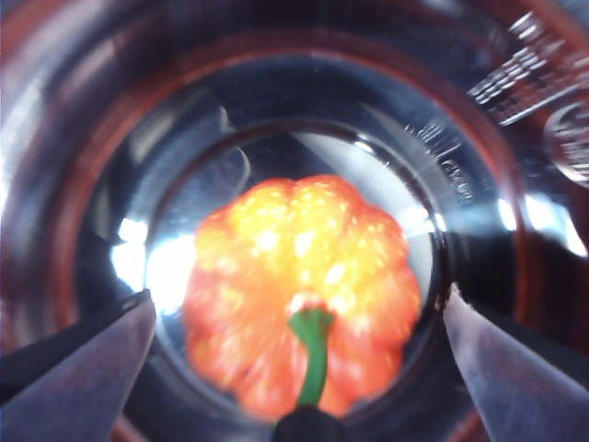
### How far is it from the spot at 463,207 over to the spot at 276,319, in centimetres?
Going straight from the spot at 463,207 to the spot at 276,319 covers 10.3 centimetres.

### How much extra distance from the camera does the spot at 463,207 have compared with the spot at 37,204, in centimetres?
Measured from the camera, the spot at 463,207 sits behind the spot at 37,204 by 4.0 centimetres.

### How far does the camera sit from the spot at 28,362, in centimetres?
The spot at 28,362 lies at roughly 7.6 centimetres from the camera.

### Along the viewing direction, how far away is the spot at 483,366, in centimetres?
Along the camera's viewing axis, the spot at 483,366 is 10.0 centimetres out.

